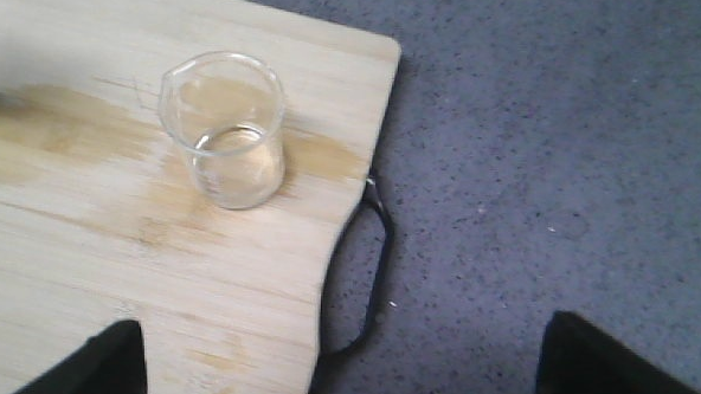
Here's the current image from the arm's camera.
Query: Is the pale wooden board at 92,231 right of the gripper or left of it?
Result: left
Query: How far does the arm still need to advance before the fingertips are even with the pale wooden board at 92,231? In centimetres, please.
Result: ~14.6cm
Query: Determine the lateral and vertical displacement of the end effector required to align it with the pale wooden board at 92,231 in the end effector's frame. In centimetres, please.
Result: 11.6cm to the left, 3.5cm down
